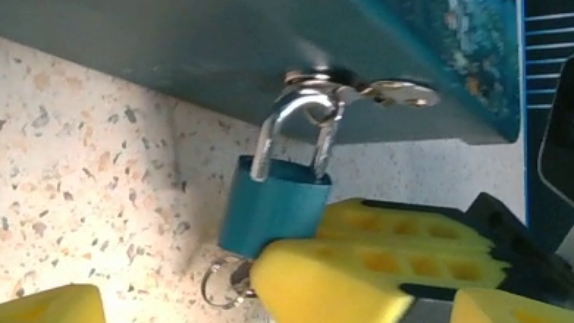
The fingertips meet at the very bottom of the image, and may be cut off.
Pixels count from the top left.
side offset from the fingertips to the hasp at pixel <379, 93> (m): right 0.02
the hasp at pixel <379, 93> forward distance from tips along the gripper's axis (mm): 52
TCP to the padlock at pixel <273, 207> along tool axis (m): 0.05
